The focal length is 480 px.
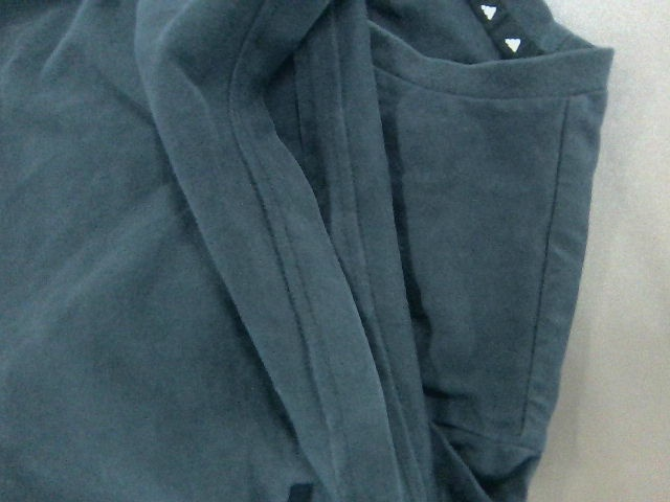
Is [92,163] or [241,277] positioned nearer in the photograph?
[241,277]

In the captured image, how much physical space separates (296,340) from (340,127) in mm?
85

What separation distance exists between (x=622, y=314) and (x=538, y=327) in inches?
1.17

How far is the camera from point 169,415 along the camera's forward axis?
0.627ft

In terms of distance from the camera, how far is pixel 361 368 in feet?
0.57

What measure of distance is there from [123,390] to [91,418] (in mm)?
16

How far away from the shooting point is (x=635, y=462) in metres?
0.17

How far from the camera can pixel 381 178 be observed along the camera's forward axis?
0.622 feet

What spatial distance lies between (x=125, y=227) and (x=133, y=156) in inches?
1.29

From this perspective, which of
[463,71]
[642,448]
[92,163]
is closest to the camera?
[642,448]

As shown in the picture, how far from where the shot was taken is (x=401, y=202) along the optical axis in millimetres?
193

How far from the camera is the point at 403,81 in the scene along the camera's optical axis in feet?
0.65

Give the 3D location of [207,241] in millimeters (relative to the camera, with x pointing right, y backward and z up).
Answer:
(-51, -192, 3)

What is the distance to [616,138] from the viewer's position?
0.599 feet

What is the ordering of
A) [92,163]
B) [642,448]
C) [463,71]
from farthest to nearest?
[92,163], [463,71], [642,448]

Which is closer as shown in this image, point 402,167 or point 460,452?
point 460,452

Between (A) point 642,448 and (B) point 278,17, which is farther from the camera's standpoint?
(B) point 278,17

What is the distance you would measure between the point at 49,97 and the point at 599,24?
0.799 ft

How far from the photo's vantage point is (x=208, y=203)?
18.9 centimetres

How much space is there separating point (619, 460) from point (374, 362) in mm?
91

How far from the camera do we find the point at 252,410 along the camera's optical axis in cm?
18.9

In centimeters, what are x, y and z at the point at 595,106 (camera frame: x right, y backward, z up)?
(9.6, -18.0, 5.3)

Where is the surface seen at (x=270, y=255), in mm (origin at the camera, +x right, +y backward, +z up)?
(-25, -184, -2)
